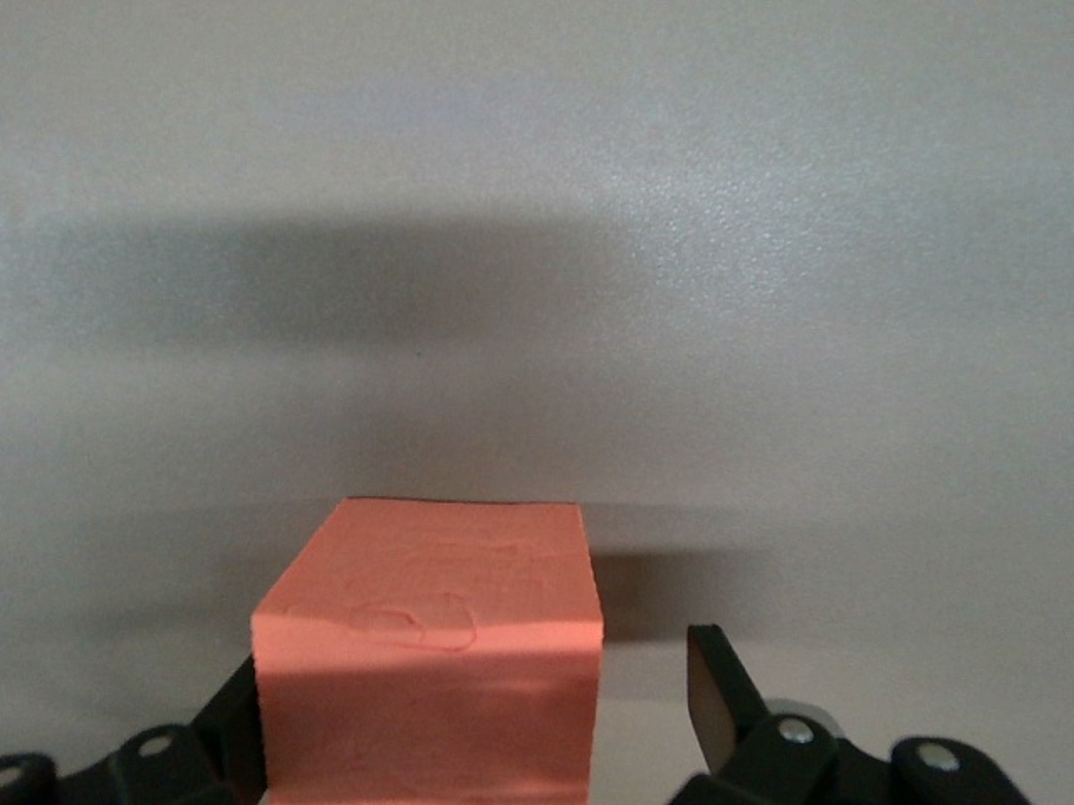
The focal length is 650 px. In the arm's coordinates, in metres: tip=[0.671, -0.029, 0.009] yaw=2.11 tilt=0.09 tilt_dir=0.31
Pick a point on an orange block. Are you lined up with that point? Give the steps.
Orange block: pixel (427, 638)
Spot straight below the gripper: (498, 641)
Error right in the picture ≈ -0.009 m
Error up in the picture ≈ 0.028 m
Picture right, in the arm's axes = (cos(yaw), sin(yaw)) = (cos(2.11), sin(2.11)) = (-0.513, 0.858)
Picture up, in the arm's axes = (-sin(yaw), cos(yaw)) = (-0.858, -0.513)
Move = error right × picture right + error up × picture up = -0.009 × (-0.513, 0.858) + 0.028 × (-0.858, -0.513) = (-0.019, -0.022) m
Target = tip + move = (0.671, -0.029) + (-0.019, -0.022) = (0.652, -0.051) m
Length of the move = √((-0.019)² + (-0.022)²) = 0.029 m
Lined up (within 0.02 m)? 0.029 ≥ 0.02, so no
